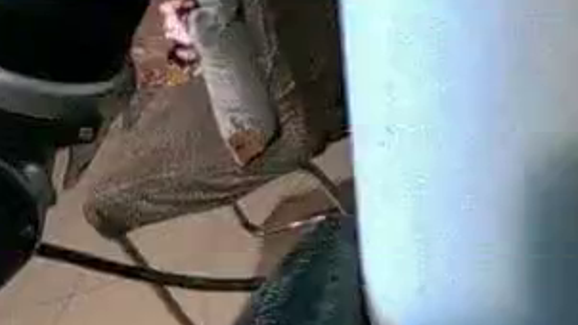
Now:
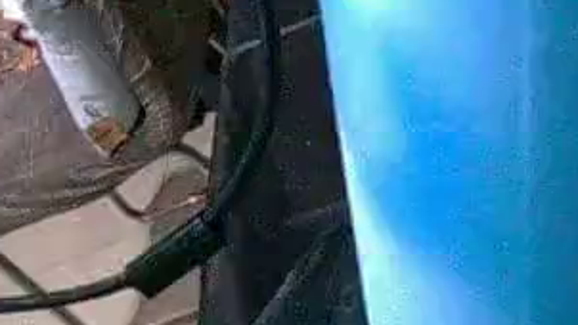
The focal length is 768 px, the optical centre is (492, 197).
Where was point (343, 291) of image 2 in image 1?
on the gripper
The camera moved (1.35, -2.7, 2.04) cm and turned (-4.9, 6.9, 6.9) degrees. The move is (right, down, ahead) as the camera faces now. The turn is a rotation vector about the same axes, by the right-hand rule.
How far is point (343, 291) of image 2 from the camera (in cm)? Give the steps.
Match in image 1: it moves with the camera, so can't triangulate
Estimated depth: about 8.4 cm
